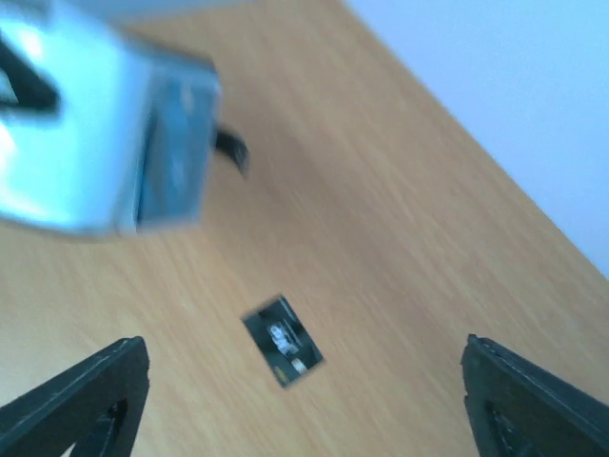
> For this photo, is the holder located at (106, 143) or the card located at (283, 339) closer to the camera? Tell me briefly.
Looks like the holder.
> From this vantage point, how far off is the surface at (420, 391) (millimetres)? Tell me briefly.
Roughly 395 mm from the viewpoint.
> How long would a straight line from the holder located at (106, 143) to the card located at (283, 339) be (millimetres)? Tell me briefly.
Somewhere around 278 mm.
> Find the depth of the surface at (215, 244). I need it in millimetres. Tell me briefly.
It's roughly 423 mm from the lens.
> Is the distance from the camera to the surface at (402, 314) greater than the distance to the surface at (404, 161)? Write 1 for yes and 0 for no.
0
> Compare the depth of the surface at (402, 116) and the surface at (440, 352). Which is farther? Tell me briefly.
The surface at (402, 116) sits farther back.
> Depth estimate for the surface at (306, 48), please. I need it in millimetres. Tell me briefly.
Roughly 601 mm from the viewpoint.
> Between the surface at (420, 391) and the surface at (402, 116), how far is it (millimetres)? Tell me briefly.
It comes to 389 mm.
